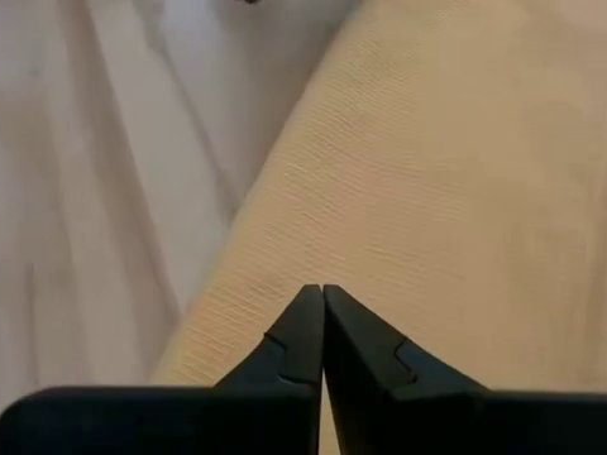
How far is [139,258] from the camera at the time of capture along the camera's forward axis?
21.0cm

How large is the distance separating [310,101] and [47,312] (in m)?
0.18

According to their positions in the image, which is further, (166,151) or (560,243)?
(166,151)

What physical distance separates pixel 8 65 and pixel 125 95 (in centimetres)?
11.6

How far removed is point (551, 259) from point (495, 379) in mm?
59

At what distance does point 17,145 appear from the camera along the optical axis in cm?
25.9

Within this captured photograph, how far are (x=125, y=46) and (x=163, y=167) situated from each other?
0.13 m

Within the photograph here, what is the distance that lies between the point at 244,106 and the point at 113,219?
10.6 centimetres

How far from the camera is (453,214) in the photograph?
0.19 m

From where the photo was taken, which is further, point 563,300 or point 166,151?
point 166,151

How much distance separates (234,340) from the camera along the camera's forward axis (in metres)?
0.17

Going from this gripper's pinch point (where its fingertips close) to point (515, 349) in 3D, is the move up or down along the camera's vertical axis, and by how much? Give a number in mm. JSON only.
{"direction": "down", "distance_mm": 30}

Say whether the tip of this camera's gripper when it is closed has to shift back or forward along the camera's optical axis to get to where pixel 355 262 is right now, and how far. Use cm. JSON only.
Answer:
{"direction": "forward", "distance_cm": 7.8}

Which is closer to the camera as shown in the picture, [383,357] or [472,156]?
[383,357]

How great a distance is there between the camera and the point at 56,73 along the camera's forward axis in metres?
0.29

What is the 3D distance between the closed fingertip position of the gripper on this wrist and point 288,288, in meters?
0.08

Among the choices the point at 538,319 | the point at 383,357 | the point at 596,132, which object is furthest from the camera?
the point at 596,132

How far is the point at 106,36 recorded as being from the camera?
1.016 feet

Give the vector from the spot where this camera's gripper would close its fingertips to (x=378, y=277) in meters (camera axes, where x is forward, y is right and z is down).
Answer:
(0.074, 0.027, 0.003)

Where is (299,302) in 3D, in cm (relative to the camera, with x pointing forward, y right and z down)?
(9.1, -0.1, 1.7)

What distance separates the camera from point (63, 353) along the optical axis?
18.8 cm

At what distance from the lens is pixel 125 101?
0.27 m

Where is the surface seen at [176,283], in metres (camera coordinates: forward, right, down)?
(0.201, -0.063, 0.028)

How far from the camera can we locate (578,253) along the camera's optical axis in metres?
0.18

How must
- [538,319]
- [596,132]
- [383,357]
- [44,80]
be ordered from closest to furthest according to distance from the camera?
[383,357] → [538,319] → [596,132] → [44,80]

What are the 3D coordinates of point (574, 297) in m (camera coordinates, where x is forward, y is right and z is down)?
(0.175, 0.113, 0.029)

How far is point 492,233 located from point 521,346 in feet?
0.16
